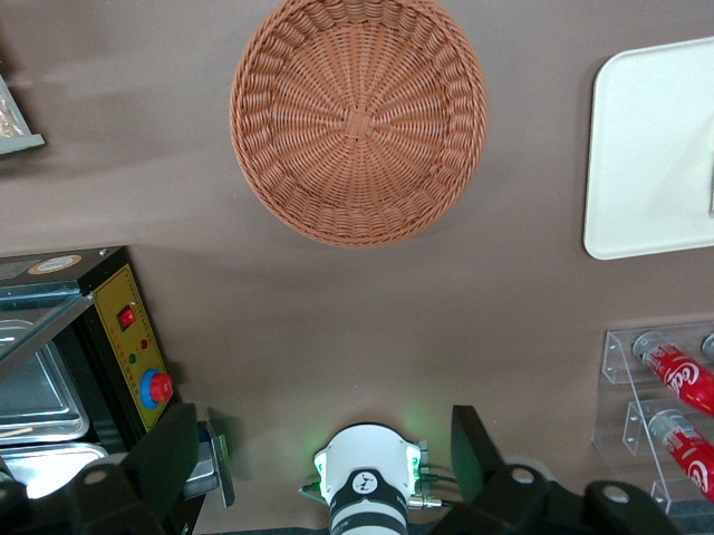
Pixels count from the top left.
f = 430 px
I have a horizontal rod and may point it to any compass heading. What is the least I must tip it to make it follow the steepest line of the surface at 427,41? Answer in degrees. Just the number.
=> 59
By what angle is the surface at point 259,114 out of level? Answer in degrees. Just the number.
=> 53
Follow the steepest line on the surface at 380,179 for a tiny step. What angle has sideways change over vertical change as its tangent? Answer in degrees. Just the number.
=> 87
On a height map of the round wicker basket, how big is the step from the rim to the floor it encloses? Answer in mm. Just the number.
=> 49
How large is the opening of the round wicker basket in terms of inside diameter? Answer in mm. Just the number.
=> 277
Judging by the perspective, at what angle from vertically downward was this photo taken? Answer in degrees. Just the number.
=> 24
